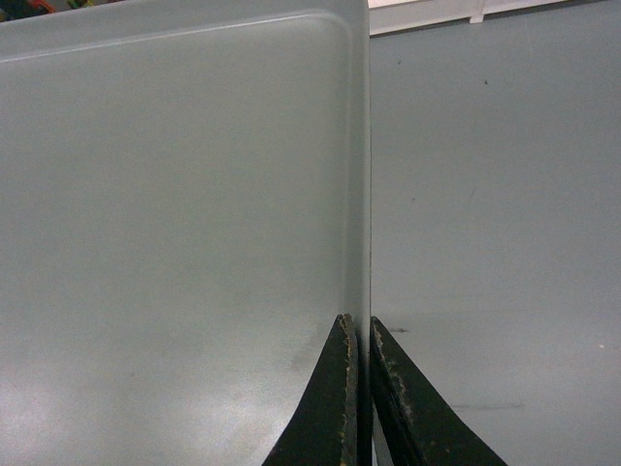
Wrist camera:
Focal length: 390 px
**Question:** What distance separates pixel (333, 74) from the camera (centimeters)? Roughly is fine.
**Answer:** 16 cm.

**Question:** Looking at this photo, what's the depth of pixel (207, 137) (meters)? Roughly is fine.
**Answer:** Roughly 0.16 m from the viewpoint.

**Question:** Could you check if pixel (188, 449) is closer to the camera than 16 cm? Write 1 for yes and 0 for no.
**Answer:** 1

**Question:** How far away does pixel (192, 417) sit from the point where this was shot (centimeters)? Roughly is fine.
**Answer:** Pixel (192, 417) sits about 11 cm away.

